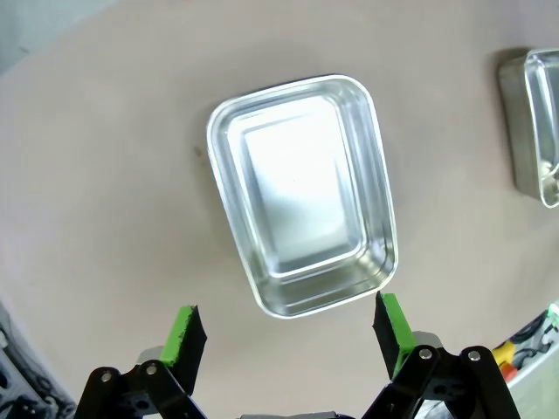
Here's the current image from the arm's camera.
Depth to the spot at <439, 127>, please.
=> 11.6 inches
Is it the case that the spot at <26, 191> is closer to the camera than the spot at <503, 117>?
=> yes
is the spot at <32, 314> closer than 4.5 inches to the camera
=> no
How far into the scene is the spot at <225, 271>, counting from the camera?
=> 12.0 inches
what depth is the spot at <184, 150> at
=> 10.6 inches
